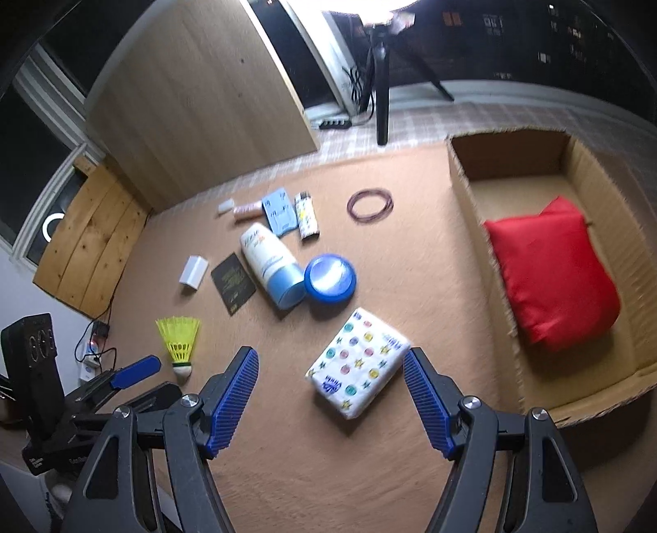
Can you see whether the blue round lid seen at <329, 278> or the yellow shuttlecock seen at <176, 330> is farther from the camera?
the yellow shuttlecock
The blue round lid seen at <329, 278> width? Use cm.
4.8cm
